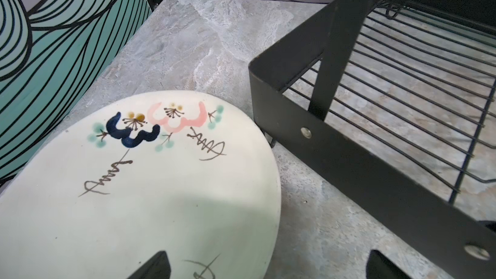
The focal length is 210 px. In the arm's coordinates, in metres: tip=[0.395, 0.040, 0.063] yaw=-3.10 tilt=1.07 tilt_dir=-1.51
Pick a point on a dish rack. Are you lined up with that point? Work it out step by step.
Dish rack: at (416, 77)
Going straight down, the gripper lands at: (267, 267)
Offset right in the picture ≈ 0.163 m
Offset up in the picture ≈ 0.164 m
Picture right, in the arm's axes = (cos(yaw), sin(yaw)) = (cos(-3.10), sin(-3.10)) = (-0.999, -0.042)
Picture up, in the arm's axes = (-sin(yaw), cos(yaw)) = (0.042, -0.999)
Move = offset right × picture right + offset up × picture up = 0.163 × (-0.999, -0.042) + 0.164 × (0.042, -0.999) = (-0.156, -0.171) m
New position = tip + move = (0.395, 0.040) + (-0.156, -0.171) = (0.239, -0.131) m
Length of the move = √((-0.156)² + (-0.171)²) = 0.231 m
Lined up (within 0.02 m)? 0.231 ≥ 0.02, so no
